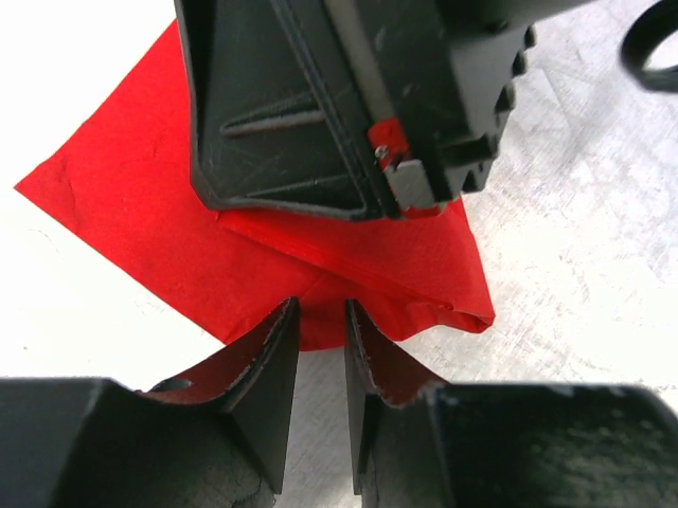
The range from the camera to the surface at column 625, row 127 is 19.3 cm.
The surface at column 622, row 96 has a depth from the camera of 19.5 cm.
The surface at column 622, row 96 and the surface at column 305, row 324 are 18.3 cm apart.
